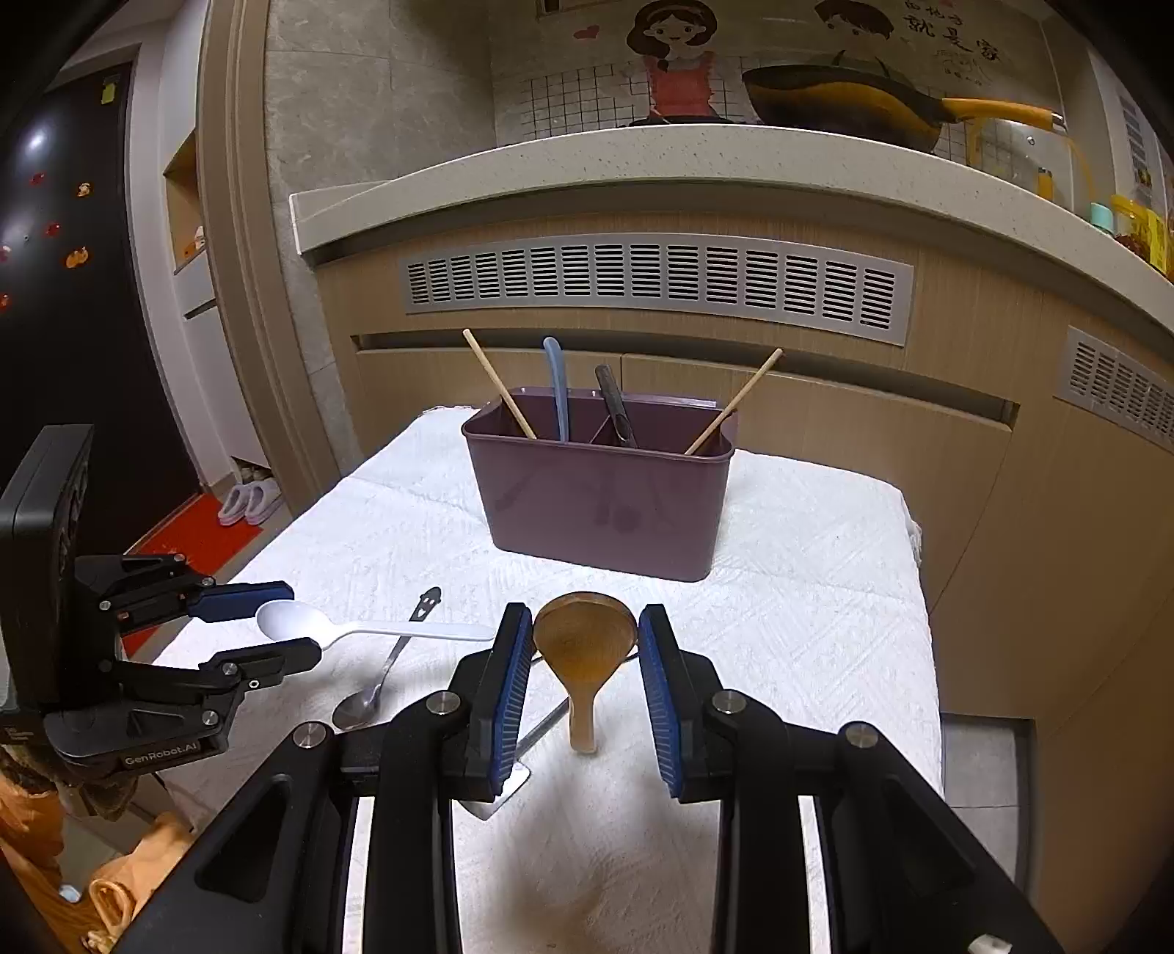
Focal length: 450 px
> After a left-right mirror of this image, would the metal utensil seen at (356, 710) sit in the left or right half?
right
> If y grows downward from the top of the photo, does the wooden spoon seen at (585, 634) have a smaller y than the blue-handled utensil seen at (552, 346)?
no
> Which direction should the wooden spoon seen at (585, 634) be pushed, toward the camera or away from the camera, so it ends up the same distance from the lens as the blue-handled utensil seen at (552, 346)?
away from the camera
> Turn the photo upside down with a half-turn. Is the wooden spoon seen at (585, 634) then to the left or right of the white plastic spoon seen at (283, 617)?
left
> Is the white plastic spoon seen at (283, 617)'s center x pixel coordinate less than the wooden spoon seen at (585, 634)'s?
yes
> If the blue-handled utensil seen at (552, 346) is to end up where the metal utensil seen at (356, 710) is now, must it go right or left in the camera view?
left
